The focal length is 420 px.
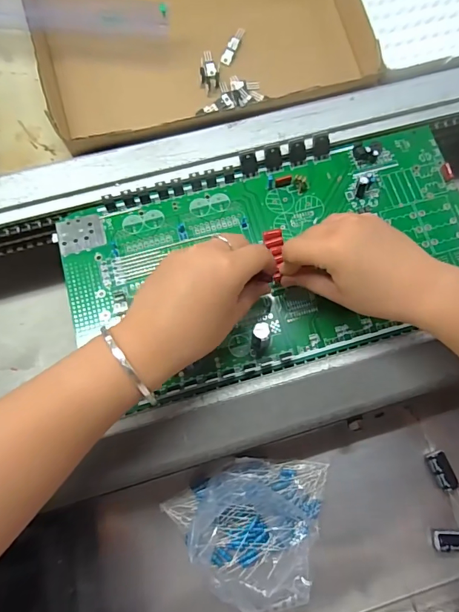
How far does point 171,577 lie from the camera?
1.578ft

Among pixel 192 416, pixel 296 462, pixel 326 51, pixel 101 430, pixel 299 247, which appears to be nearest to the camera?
pixel 101 430

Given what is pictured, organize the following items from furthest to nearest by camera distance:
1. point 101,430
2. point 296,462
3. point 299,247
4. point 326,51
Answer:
point 326,51, point 296,462, point 299,247, point 101,430

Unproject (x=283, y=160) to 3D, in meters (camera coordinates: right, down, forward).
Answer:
(0.052, -0.134, 0.390)

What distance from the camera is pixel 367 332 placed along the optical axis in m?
0.346

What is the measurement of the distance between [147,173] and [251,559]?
342mm

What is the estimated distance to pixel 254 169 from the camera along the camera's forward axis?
391mm

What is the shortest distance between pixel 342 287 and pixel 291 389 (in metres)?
0.092

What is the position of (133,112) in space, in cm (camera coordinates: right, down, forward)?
(-8.8, -18.4, 41.4)

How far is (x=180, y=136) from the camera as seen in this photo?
39.4cm

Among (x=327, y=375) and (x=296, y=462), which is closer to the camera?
(x=327, y=375)

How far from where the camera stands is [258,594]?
1.096ft

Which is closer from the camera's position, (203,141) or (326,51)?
(203,141)

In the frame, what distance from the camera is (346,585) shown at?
1.174ft

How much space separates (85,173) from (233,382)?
0.746 feet

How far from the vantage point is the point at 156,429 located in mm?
321

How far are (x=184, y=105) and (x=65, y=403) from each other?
0.308m

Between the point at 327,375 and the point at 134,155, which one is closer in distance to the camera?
the point at 327,375

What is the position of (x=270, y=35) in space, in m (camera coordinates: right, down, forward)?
(0.045, -0.278, 0.437)

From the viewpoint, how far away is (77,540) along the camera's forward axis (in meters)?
0.363

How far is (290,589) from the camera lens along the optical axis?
0.329 m

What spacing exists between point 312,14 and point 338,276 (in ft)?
1.074

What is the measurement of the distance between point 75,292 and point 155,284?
13.1 cm
